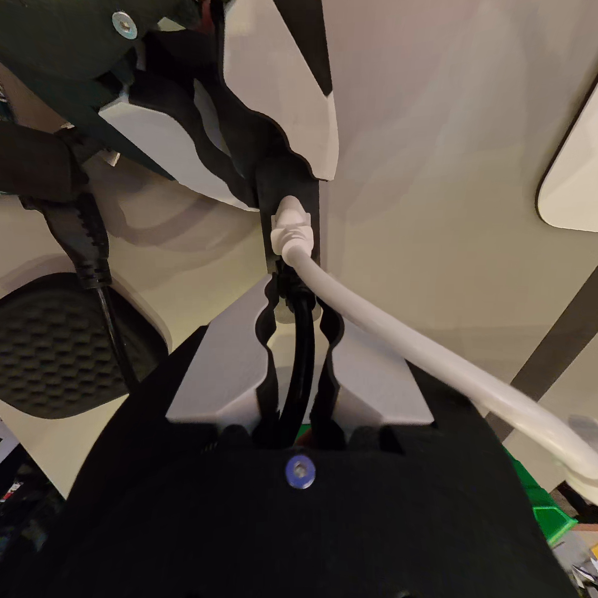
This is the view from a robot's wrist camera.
Comparing the white plug at (291, 223) and the point at (268, 245), the more distant object is the point at (268, 245).
Comparing the point at (541, 179) and the green bin at (550, 524), the more distant object is the green bin at (550, 524).
Comparing the point at (500, 149) and the point at (408, 32), the more distant object is the point at (500, 149).
Comparing the point at (514, 149) and the point at (292, 113), the more distant object is the point at (514, 149).
